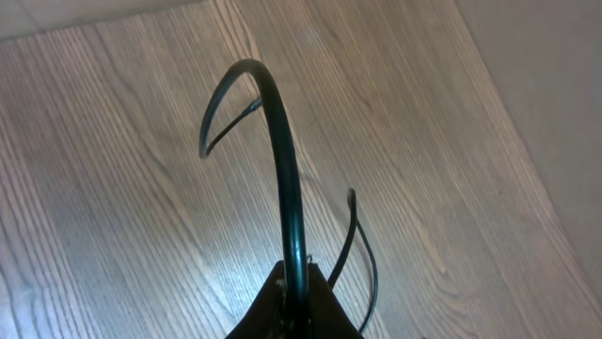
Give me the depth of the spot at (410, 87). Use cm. The spot at (410, 87) sits about 47.3 cm away.
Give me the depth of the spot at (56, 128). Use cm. The spot at (56, 128) sits about 32.2 cm away.
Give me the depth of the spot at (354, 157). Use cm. The spot at (354, 157) sits about 42.2 cm away.
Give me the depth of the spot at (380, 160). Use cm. The spot at (380, 160) sits about 43.4 cm away.
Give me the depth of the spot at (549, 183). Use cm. The spot at (549, 183) sits about 50.7 cm away.
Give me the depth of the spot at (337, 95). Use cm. The spot at (337, 95) sits about 43.1 cm away.
